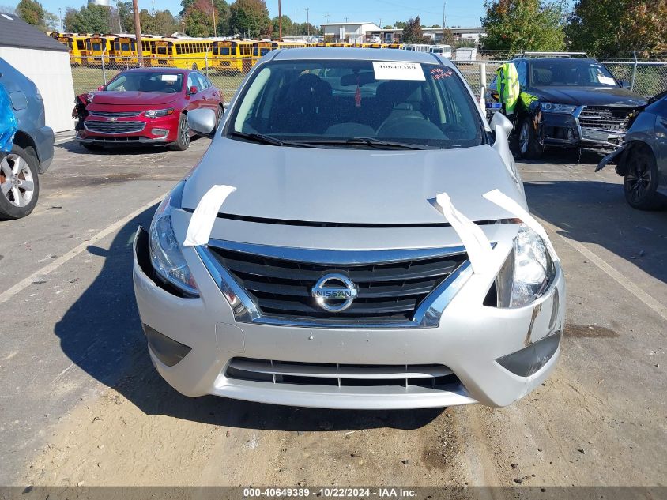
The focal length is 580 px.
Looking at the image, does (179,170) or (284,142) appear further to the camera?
(179,170)

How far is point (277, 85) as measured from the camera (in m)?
3.99

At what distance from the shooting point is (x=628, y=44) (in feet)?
73.8

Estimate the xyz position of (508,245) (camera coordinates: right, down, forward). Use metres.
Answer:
(0.74, -0.02, 2.46)

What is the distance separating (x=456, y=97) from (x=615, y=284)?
6.86 ft

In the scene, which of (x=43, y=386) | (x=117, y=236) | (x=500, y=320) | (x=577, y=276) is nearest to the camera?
(x=500, y=320)

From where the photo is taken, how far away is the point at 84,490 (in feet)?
8.04

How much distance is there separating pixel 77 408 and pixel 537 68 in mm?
10621

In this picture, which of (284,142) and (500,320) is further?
(284,142)

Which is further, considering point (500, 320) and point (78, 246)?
point (78, 246)

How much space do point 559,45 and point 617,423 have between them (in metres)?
30.2

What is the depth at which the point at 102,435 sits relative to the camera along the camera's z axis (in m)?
2.79

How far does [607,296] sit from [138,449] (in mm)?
3536

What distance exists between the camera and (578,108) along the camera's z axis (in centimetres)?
960

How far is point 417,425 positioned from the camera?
9.50ft

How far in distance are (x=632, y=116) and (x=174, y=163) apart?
716cm

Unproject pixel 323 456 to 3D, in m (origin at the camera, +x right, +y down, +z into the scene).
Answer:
(-0.04, 0.94, 2.66)

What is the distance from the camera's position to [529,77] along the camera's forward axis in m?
11.0

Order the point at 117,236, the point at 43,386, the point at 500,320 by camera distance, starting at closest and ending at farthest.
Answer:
the point at 500,320 < the point at 43,386 < the point at 117,236

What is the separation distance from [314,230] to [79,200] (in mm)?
5874

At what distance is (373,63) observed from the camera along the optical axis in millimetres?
4082

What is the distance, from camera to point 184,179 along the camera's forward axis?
313cm

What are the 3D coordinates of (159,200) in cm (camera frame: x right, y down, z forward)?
(-218, -62, 731)
